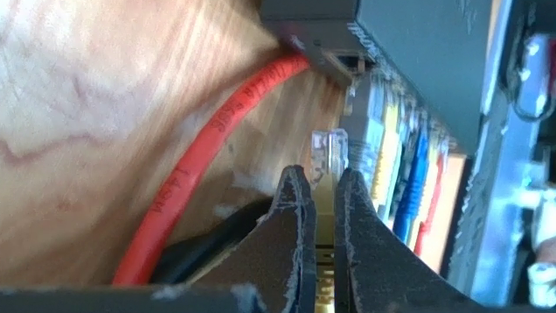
The camera is separated from the point at (334, 90) by 19.4 centimeters.
Of the point at (344, 153) and the point at (448, 253), nearest the camera position is the point at (344, 153).
In this image, the depth of the point at (552, 241) is roughly 102.7 centimeters.
From where the picture was taken, the point at (12, 274) is about 9.7 centimeters away.
